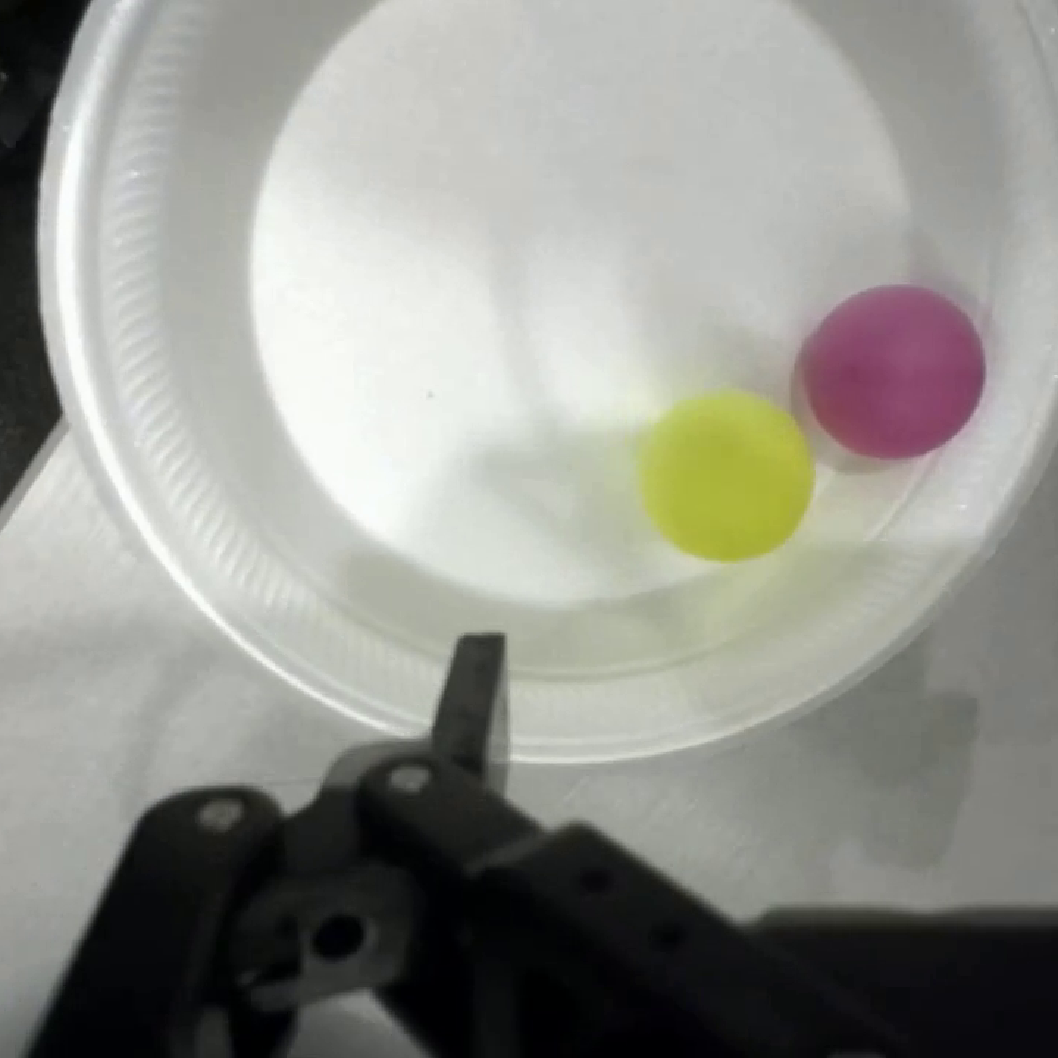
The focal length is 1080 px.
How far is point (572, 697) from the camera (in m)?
0.27
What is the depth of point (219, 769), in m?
0.28
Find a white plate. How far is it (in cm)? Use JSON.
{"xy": [551, 162], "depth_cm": 23.9}
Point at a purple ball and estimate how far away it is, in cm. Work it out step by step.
Pixel: (894, 372)
Opposite edges: (834, 439), (955, 304)
Size in pixels = √((955 - 834)² + (439 - 304)²) = 181 px
Real size ≈ 4.0 cm
Depth = focal length × real size / size in pixels = 1080 × 4.0 / 181 = 23.9 cm
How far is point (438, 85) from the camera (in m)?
0.23
